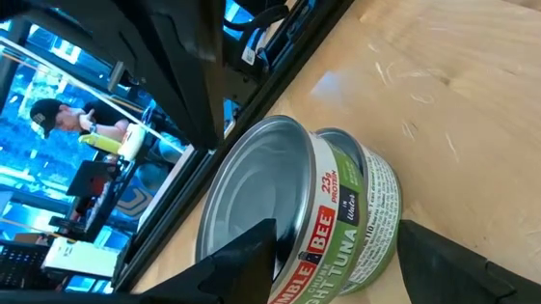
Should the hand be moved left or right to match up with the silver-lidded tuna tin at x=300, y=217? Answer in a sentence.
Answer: The lateral correction needed for the silver-lidded tuna tin at x=300, y=217 is to the left.
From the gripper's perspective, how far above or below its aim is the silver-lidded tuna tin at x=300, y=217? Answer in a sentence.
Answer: In the wrist view, the vertical jog that puts the tool tip in line with the silver-lidded tuna tin at x=300, y=217 is 0.008 m up.
